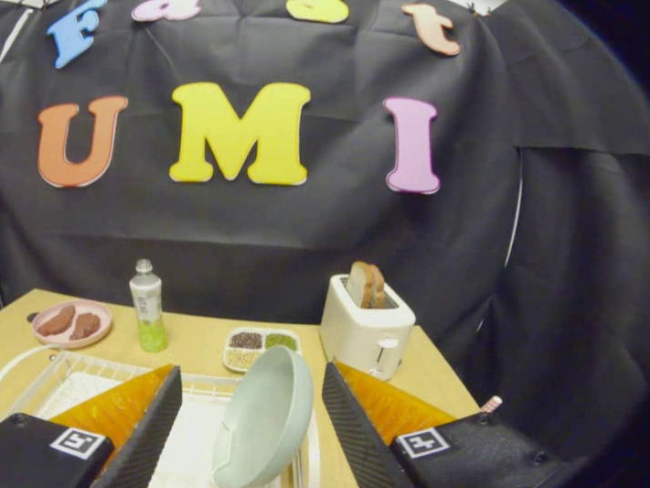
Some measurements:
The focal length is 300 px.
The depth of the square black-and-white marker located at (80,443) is 1.5 in.
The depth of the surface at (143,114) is 22.9 in.
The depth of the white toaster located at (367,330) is 18.6 in.
